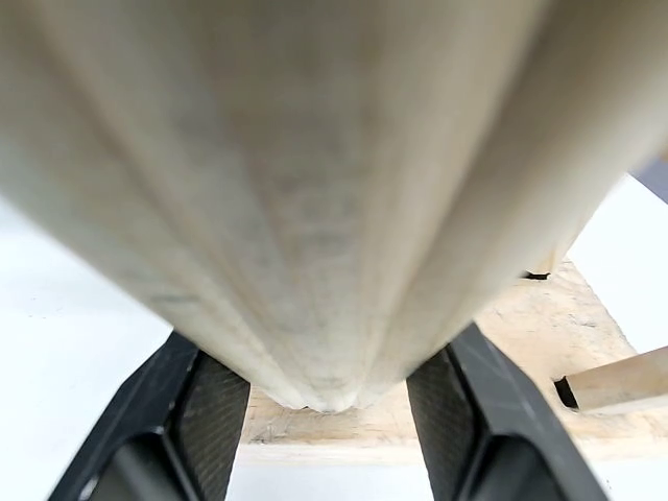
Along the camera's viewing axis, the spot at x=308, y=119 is 34 mm out.
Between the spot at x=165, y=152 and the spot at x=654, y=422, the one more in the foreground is the spot at x=165, y=152.
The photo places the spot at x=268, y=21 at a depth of 29 mm.
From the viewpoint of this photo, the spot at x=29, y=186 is 39 mm away.
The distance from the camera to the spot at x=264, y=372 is 71 mm.
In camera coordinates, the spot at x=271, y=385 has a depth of 79 mm.
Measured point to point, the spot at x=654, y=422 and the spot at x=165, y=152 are 201 mm apart.
